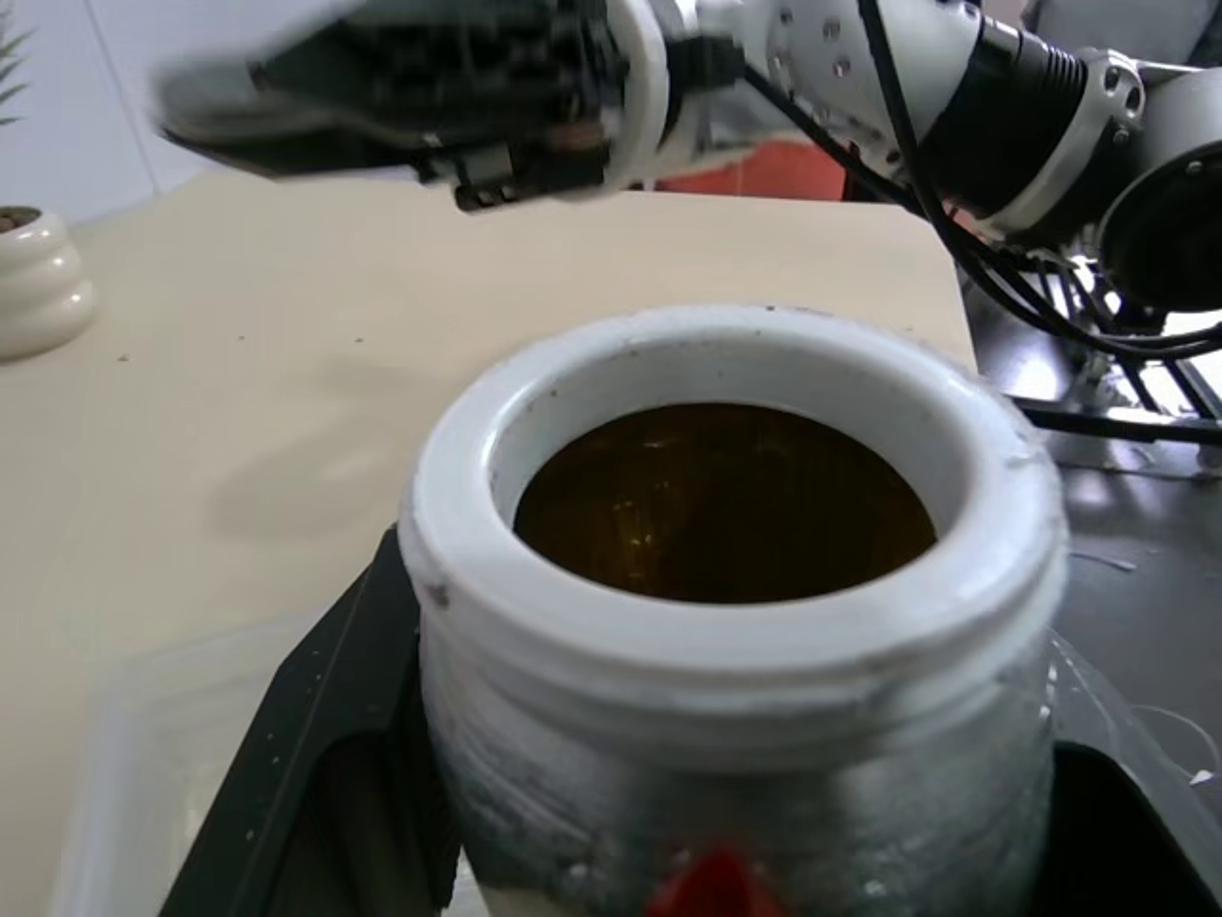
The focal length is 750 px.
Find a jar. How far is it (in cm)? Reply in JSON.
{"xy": [850, 736], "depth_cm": 5.4}
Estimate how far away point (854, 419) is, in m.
0.066
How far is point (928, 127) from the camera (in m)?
0.232
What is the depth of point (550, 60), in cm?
18.5
